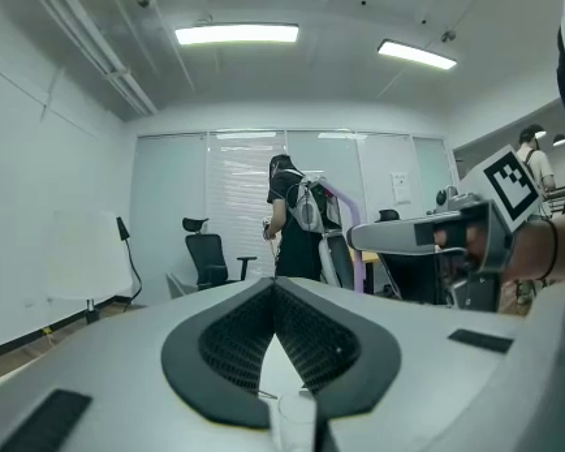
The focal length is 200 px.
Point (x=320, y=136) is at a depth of 2.6 m.
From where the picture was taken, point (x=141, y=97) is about 1.8 m away.
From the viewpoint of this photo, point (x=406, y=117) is 2.8 m away.
